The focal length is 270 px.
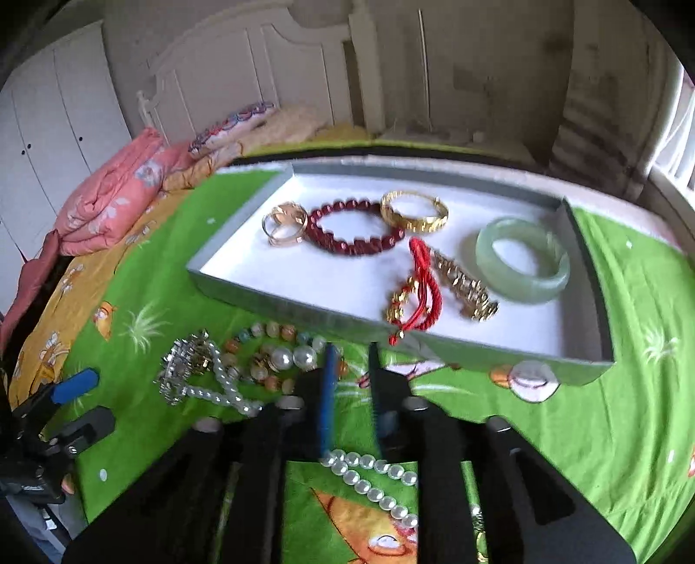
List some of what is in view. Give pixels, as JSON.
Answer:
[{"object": "dark red bead bracelet", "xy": [354, 228]}, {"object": "gold ring", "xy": [285, 224]}, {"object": "gold bangle", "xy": [415, 211]}, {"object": "coloured bead bracelet", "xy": [269, 347]}, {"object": "red cord bracelet", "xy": [419, 286]}, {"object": "jade bangle", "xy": [524, 260]}]

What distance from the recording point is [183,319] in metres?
0.19

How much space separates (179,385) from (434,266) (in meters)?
0.19

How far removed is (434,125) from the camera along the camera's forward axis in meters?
0.82

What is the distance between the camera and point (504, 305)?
0.16 m

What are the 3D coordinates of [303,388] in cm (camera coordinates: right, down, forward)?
(-1.6, 3.6, 8.9)

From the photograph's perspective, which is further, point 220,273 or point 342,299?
point 220,273

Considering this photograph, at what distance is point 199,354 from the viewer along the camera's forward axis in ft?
0.51

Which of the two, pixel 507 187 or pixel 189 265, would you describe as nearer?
pixel 189 265

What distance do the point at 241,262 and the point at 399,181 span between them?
0.17 metres

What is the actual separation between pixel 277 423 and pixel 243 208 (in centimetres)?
20.7

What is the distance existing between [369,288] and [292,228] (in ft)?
0.31

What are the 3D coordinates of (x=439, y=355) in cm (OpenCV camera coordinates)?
(4.8, 3.7, 13.4)

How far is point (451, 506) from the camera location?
0.04 meters

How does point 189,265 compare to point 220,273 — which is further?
point 220,273

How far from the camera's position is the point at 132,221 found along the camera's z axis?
73.4 centimetres

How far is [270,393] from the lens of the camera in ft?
0.47

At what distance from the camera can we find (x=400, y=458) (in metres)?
0.07
